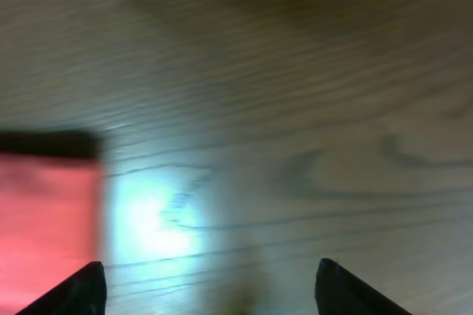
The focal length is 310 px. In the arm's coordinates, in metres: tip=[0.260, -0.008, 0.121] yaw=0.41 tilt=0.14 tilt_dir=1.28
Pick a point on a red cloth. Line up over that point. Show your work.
Red cloth: at (1, 230)
Where the gripper would land: (192, 161)
Error right in the picture ≈ -0.134 m
Error up in the picture ≈ -0.044 m
Picture right, in the arm's axes = (cos(yaw), sin(yaw)) = (cos(0.41), sin(0.41)) = (0.917, 0.399)
Picture up, in the arm's axes = (-sin(yaw), cos(yaw)) = (-0.399, 0.917)
Move = error right × picture right + error up × picture up = -0.134 × (0.917, 0.399) + (-0.044) × (-0.399, 0.917) = (-0.105, -0.094) m
Goal = tip + move = (0.260, -0.008) + (-0.105, -0.094) = (0.155, -0.102) m
Length of the move = √((-0.105)² + (-0.094)²) = 0.141 m
Lined up to begin with (within 0.02 m)? 0.141 ≥ 0.02, so no
